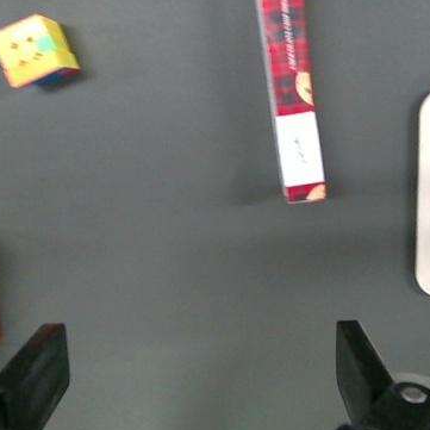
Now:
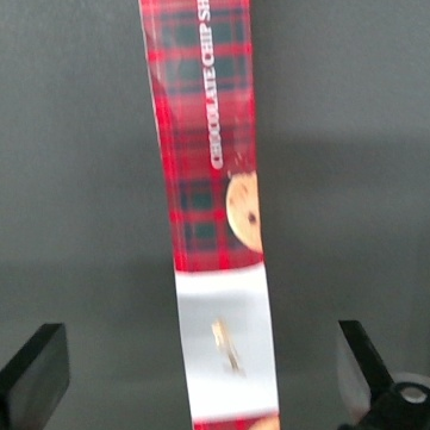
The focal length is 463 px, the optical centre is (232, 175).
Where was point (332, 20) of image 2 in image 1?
[338, 10]
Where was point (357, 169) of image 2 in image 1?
[357, 84]
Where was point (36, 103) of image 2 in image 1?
[198, 61]
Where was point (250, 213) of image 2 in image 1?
[307, 88]
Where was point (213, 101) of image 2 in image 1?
[290, 44]
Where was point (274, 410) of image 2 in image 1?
[322, 181]
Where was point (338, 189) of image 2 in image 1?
[348, 95]
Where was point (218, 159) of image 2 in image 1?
[293, 65]
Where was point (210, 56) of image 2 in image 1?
[288, 26]
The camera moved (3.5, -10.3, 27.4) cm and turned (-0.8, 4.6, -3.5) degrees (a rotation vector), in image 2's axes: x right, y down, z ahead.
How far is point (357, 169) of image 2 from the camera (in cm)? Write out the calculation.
Match in image 1: (357, 84)
Lens distortion: small
Corrected for the turn = (357, 84) rotated by (0.8, -4.6, 3.5) degrees = (324, 86)
Shift in y = 86 - 169 = -83 px
Pixels from centre = 86 - 175 = -89 px
Depth = (focal length · move down - pixels from centre · move ahead) / shift = (463 · (-10.3) - (-89) · 27.4) / (-83) = (-4768.9 - (-2438.6)) / (-83) = -2330.3 / (-83) = 28.1 cm
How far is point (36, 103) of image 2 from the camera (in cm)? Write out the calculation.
Match in image 1: (198, 61)
Lens distortion: small
Corrected for the turn = (198, 61) rotated by (0.8, -4.6, 3.5) degrees = (167, 50)
Shift in x = 167 - 36 = 131 px
Pixels from centre = 167 - 232 = -65 px
Depth = (focal length · move right - pixels from centre · move ahead) / shift = (463 · 3.5 - (-65) · 27.4) / 131 = (1620.5 - (-1781)) / 131 = 3401.5 / 131 = 26.0 cm
